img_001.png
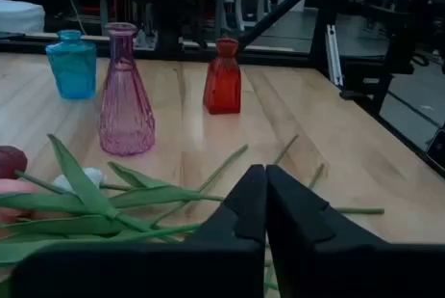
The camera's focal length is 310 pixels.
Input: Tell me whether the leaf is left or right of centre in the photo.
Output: left
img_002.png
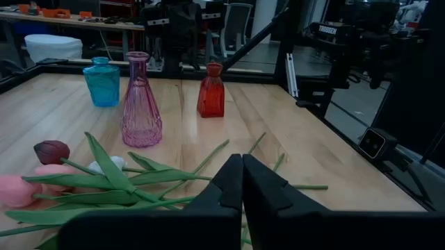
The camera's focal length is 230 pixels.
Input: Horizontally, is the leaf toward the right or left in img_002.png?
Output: left
